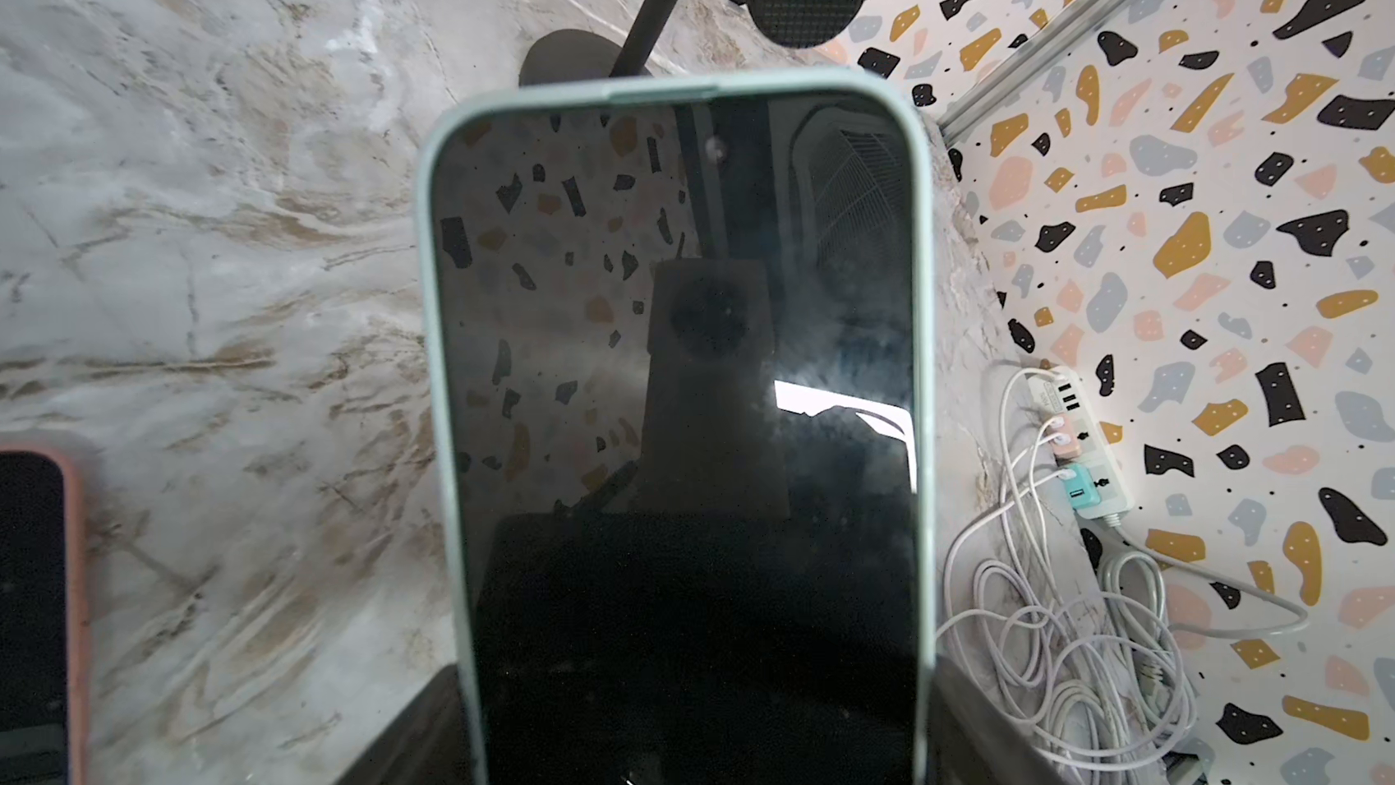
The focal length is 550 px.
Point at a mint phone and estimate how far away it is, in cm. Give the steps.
Location: (676, 238)
Endpoints: (452, 465), (930, 458)
Size in the image = √((930 − 452)² + (465 − 458)²) = 478 px
True size ≈ 7.0 cm
Distance = focal length × true size / size in the image = 550 × 7.0 / 478 = 8.1 cm
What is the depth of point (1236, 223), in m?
0.54
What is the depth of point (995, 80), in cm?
71.3
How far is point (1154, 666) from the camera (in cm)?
54.1
